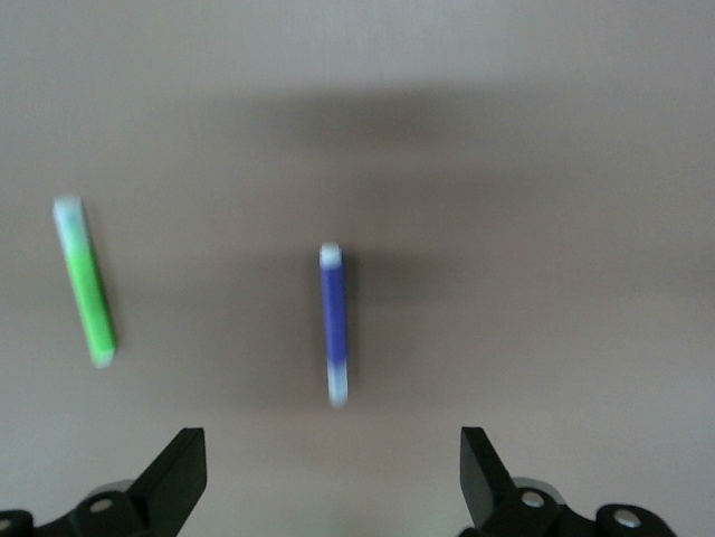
> the depth at pixel <293, 314>? Report lengths in m. Return JSON.
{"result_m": 0.328}
> Please determine how far apart pixel <293, 314> and pixel <604, 212> are. Report lengths in m. Return JSON.
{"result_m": 0.226}
> depth from camera for pixel <491, 152>
Report lengths in m. Return JSON.
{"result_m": 0.263}
> Of pixel <392, 77> and pixel <564, 354>, which has the smaller depth? Return JSON.
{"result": "pixel <392, 77>"}
